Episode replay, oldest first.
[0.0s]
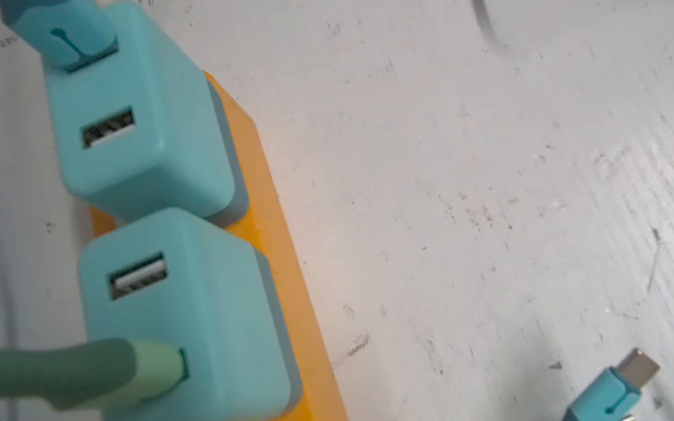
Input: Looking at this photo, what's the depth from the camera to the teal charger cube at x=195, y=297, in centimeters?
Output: 10.1cm
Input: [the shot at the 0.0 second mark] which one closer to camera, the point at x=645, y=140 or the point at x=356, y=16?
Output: the point at x=645, y=140
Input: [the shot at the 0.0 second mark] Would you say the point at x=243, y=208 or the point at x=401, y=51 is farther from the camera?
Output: the point at x=401, y=51
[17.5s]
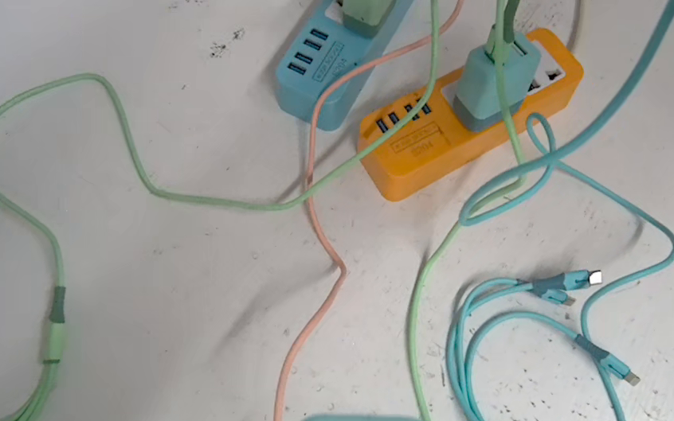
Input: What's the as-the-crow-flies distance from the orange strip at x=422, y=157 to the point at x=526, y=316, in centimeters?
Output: 11.2cm
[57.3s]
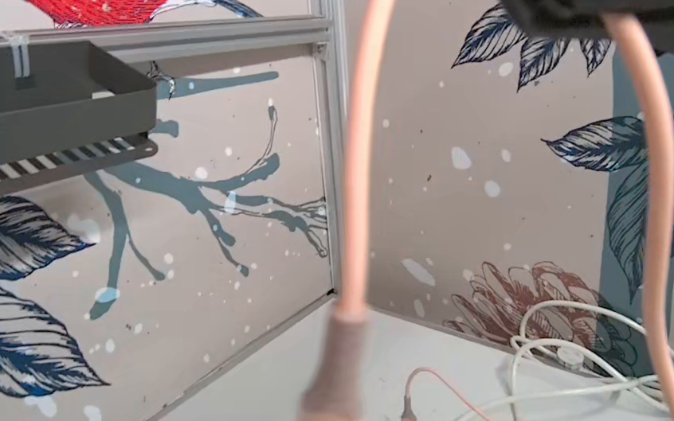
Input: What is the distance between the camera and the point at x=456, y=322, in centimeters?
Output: 86.6cm
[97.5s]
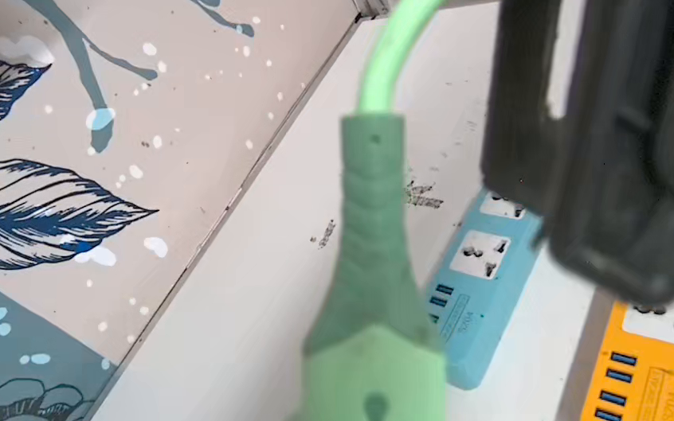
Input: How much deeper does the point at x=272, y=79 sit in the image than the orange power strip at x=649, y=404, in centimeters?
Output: 42.9cm
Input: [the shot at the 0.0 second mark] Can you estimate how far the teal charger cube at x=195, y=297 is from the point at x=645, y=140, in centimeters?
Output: 14.2cm
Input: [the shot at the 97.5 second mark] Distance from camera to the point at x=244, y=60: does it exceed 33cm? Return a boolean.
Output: true
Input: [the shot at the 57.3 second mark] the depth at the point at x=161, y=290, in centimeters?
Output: 70.5cm
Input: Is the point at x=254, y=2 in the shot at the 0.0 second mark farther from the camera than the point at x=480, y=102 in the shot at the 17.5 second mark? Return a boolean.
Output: false
